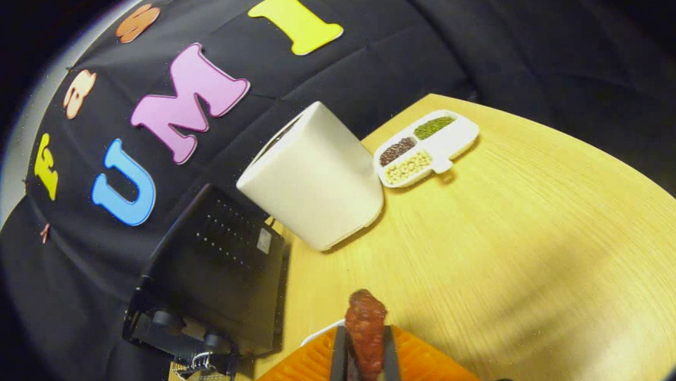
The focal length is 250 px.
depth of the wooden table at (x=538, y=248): 13.8 centimeters
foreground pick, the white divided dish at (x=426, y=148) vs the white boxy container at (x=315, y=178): the white boxy container
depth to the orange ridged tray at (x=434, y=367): 7.4 centimeters
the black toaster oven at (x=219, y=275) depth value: 26.0 centimeters
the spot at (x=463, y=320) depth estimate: 14.0 centimeters
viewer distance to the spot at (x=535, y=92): 52.7 centimeters
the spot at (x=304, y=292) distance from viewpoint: 30.8 centimeters
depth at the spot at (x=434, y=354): 8.5 centimeters
